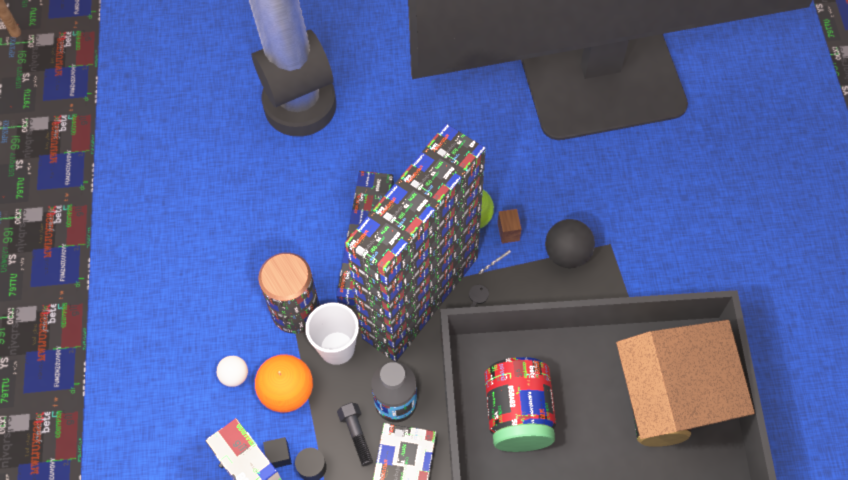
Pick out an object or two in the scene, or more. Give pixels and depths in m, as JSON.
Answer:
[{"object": "cup", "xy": [333, 332], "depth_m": 1.449}, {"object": "block", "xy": [509, 226], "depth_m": 1.480}]

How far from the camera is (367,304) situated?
1.311 meters

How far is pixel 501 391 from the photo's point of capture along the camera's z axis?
1336 mm

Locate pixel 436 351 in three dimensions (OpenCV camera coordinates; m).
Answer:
(0.017, 0.147, 1.441)

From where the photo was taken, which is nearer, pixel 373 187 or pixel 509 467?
pixel 509 467

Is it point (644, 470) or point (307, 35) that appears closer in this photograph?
point (644, 470)

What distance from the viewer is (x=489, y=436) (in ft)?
4.550

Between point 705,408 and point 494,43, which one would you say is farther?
point 494,43

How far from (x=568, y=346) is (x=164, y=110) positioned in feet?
2.248

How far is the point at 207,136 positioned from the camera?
1591 mm

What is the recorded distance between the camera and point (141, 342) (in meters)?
1.452

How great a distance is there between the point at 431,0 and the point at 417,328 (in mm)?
421

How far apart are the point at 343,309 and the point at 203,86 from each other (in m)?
0.456

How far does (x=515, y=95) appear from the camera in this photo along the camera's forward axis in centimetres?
161.5

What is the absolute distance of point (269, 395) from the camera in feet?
4.455

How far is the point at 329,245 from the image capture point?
151.2cm

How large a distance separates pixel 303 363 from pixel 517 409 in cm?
27.8

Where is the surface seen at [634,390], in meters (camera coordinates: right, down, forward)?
(0.248, 0.177, 1.286)
